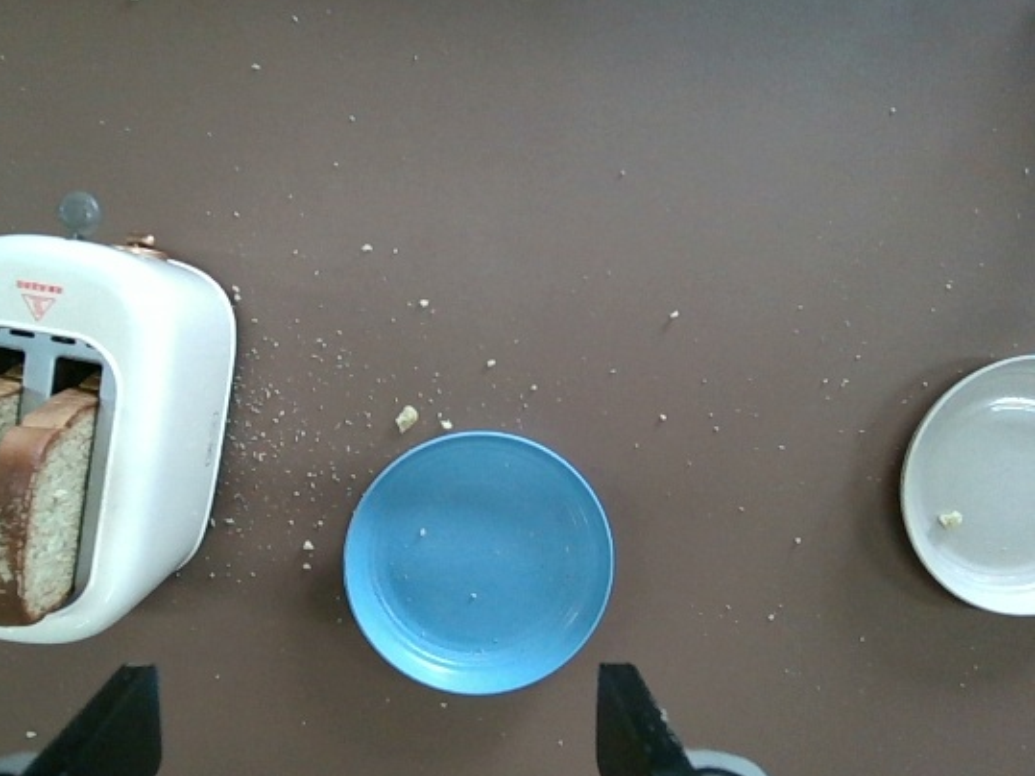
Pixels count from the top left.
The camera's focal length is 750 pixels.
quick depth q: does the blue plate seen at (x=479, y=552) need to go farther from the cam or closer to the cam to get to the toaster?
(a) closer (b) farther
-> a
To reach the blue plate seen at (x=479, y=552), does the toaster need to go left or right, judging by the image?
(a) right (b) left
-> a
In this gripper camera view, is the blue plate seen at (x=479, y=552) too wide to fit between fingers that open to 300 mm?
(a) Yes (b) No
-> b
